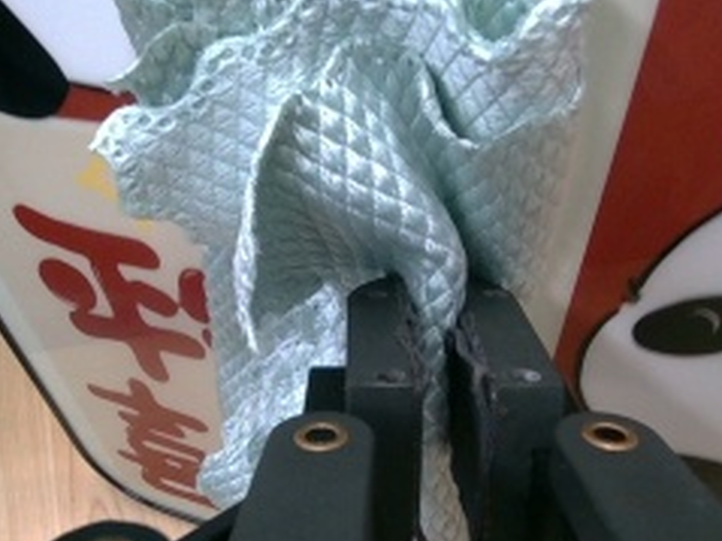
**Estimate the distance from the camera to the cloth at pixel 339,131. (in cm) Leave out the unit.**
8.4

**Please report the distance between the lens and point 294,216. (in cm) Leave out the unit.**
9.3

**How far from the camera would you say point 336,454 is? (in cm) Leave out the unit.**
6.6

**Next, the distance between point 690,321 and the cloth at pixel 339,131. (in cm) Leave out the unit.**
5.8

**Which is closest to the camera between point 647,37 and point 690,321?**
point 647,37

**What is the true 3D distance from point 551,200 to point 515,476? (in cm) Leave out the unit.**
3.3

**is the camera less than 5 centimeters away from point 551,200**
No

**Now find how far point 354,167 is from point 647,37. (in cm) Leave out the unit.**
3.7

